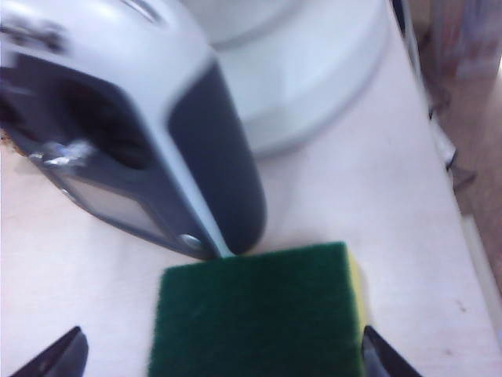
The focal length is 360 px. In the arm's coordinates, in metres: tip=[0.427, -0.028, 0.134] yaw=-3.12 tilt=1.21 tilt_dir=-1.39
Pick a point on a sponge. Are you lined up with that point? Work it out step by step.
Sponge: pixel (278, 313)
Where the gripper would land if it went straight down: (300, 372)
Gap right in the picture ≈ -0.009 m
Gap up in the picture ≈ 0.024 m
Picture right, in the arm's axes = (cos(yaw), sin(yaw)) = (cos(-3.12), sin(-3.12)) = (-1.000, -0.022)
Picture up, in the arm's axes = (-sin(yaw), cos(yaw)) = (0.022, -1.000)
Move = gap right · picture right + gap up · picture up = -0.009 · (-1.000, -0.022) + 0.024 · (0.022, -1.000) = (0.010, -0.024) m
Target = tip + move = (0.427, -0.028) + (0.010, -0.024) = (0.437, -0.052) m
Length of the move = √(0.010² + (-0.024)²) = 0.026 m
Lined up (within 0.02 m)? 0.026 ≥ 0.02, so no
